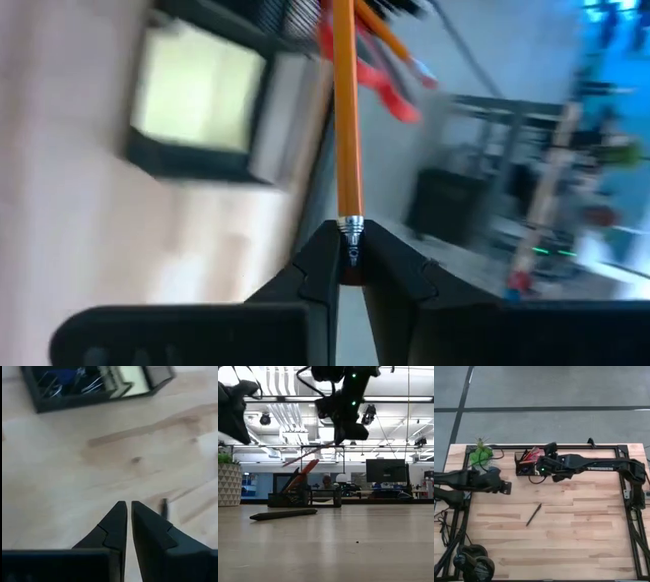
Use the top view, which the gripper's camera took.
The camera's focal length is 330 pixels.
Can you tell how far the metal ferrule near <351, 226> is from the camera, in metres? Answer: Around 0.094 metres
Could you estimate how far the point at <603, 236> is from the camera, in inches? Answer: Around 110.5 inches
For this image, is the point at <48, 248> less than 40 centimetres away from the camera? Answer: Yes
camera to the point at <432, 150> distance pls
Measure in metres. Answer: Around 2.721 metres
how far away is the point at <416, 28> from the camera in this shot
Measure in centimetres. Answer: Around 208.3 centimetres
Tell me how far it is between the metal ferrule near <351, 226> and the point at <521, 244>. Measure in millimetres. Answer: Around 3065 millimetres
